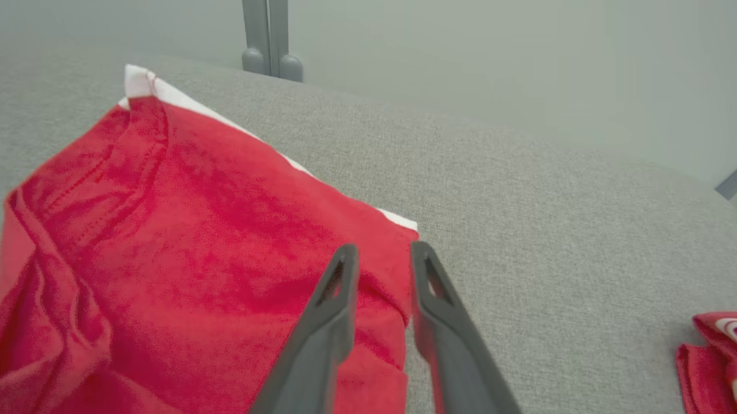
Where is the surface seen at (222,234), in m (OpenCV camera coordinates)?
(-0.062, 0.012, 0.155)

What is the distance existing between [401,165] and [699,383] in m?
0.221

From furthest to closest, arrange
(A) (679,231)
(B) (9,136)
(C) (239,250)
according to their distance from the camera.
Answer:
1. (A) (679,231)
2. (B) (9,136)
3. (C) (239,250)

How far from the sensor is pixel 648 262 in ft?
0.837

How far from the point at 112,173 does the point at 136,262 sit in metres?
0.040

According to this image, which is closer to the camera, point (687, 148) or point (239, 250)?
point (239, 250)

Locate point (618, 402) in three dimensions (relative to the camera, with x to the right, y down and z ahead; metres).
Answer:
(0.130, 0.102, 0.180)

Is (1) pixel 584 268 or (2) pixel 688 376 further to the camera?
(1) pixel 584 268

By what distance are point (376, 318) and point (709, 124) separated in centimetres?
84.6

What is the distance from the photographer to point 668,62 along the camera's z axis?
59.6 cm

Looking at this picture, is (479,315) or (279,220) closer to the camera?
(279,220)

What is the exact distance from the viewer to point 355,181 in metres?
0.255

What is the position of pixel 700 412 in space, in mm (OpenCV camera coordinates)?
(175, 108, 178)

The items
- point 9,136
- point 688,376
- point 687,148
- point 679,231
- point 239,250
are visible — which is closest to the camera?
point 239,250

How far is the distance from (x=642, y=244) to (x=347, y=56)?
0.534m

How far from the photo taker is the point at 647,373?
193mm

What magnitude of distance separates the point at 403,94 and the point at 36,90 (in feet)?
1.752

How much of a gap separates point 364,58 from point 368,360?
598 millimetres

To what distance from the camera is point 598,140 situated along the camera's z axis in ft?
2.342

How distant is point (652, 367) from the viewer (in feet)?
0.645

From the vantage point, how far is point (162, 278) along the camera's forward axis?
144 mm

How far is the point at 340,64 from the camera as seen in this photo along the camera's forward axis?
65.5 cm

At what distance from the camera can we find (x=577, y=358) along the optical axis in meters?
0.193
